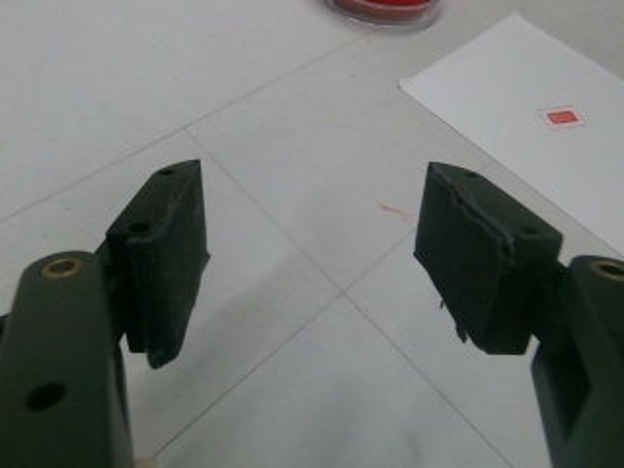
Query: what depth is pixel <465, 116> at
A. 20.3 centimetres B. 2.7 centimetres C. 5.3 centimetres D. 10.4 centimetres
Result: A
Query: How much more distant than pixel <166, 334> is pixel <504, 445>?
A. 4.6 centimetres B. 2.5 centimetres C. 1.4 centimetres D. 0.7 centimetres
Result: A
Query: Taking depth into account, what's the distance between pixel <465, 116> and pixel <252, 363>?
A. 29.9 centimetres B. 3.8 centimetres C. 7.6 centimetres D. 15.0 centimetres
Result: D
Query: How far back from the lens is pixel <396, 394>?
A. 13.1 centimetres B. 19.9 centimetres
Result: A
